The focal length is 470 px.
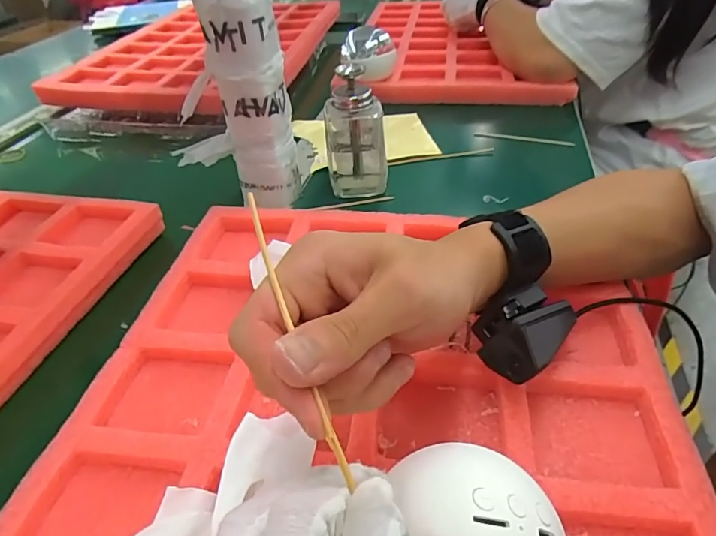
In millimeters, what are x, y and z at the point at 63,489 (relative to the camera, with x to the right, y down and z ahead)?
(-150, 112, 251)

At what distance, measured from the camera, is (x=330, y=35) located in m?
1.001

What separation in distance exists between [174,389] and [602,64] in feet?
2.069

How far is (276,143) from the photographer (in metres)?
0.417

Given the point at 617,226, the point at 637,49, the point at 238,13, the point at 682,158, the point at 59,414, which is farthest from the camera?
the point at 682,158

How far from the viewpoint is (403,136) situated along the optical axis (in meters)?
0.567

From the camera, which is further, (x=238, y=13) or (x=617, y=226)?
(x=238, y=13)

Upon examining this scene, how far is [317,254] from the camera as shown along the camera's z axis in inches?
7.59

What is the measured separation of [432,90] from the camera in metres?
0.630

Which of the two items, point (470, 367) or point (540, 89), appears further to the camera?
point (540, 89)

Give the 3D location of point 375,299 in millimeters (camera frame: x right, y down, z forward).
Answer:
(7, 12, 179)

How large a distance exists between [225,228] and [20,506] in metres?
0.232

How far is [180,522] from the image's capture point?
8.77 inches

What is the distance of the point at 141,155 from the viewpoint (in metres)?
0.629

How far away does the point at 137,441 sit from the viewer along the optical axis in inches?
10.14

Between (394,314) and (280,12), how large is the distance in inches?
34.92

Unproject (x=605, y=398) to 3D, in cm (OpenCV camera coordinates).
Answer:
(14.2, 7.5, 26.8)

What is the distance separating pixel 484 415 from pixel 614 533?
7.9cm

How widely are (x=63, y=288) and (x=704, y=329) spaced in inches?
53.44

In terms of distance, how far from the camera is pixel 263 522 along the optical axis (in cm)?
15.6

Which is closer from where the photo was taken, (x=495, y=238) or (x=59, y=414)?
(x=495, y=238)

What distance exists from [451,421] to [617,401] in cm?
9.7

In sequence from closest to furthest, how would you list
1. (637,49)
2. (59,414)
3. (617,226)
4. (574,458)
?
(574,458) < (617,226) < (59,414) < (637,49)
